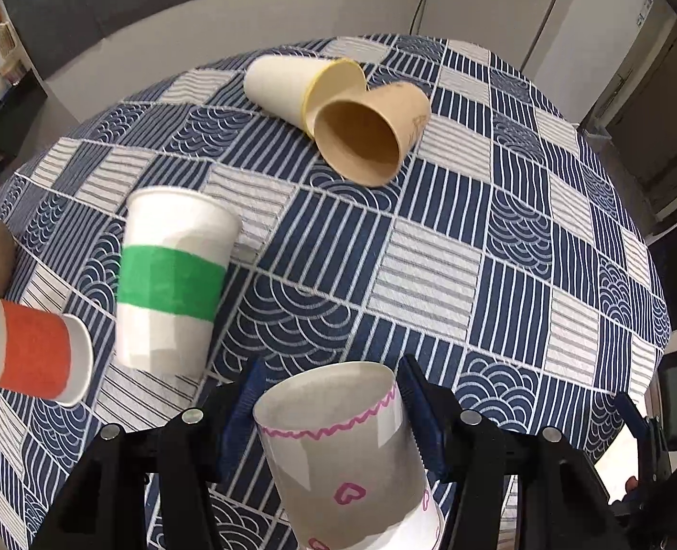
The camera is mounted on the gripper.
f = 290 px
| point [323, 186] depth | 21.6 cm |
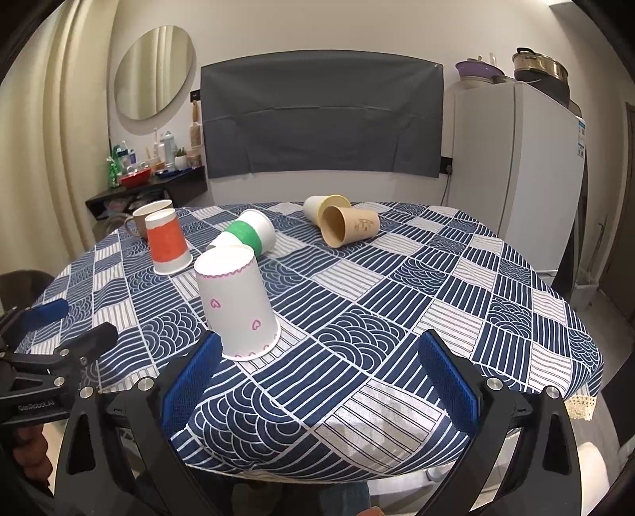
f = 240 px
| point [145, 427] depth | 4.4 cm |
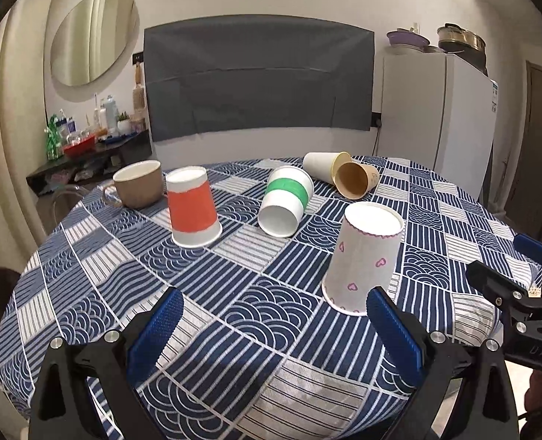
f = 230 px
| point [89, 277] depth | 22.4 cm |
